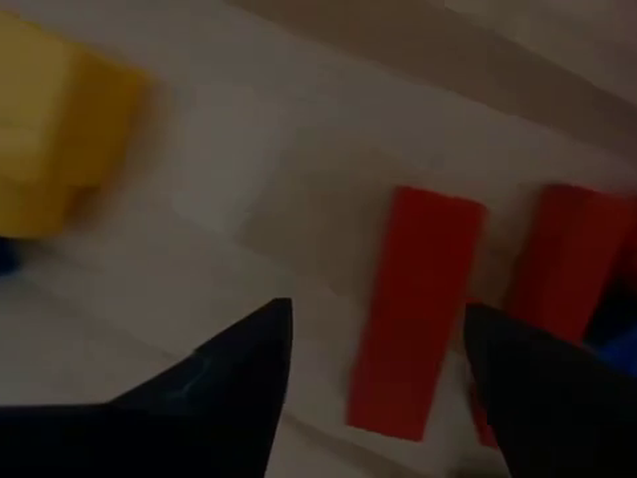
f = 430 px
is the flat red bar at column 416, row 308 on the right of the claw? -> Yes
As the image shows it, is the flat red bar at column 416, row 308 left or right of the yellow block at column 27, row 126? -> right
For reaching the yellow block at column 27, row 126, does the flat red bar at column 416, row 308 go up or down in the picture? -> up
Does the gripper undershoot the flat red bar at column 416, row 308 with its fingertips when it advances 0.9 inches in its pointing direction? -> No
